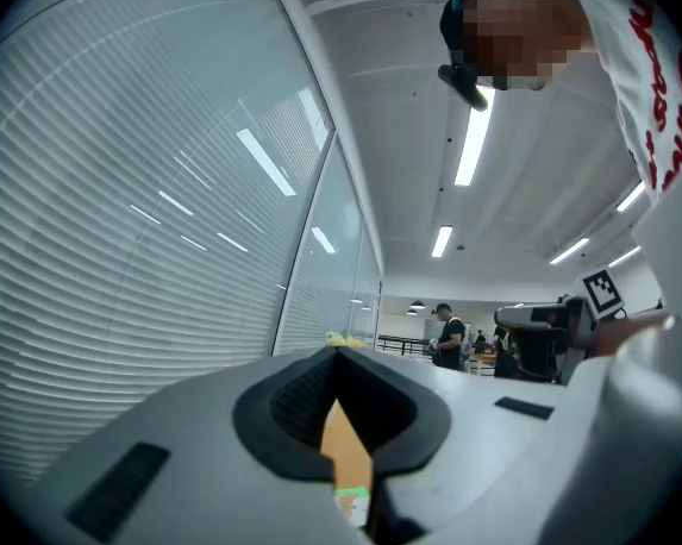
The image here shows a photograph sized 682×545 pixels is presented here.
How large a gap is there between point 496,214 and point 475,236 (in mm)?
785

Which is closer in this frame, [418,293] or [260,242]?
[260,242]

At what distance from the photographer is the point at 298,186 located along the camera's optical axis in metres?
0.707

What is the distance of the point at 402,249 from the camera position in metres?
4.361

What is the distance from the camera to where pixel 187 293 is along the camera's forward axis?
0.326 m

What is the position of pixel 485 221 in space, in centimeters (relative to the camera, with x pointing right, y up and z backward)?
(293.3, 98.3, -299.1)

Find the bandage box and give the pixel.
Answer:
[350,502]

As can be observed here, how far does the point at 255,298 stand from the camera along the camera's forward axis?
1.779 feet

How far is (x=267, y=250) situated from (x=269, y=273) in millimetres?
81

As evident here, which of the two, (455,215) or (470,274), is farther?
(470,274)

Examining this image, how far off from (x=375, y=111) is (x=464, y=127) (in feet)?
3.681

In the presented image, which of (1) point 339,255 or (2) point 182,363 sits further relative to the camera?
(1) point 339,255

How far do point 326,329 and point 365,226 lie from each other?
1372 millimetres

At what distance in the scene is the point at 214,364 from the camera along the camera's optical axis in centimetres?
39.7

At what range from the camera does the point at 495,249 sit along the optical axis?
366.8 centimetres

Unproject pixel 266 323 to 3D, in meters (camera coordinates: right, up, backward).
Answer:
(-0.265, -0.183, -0.596)

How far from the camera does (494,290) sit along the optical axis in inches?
143.33

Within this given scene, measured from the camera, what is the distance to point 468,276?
3.938m
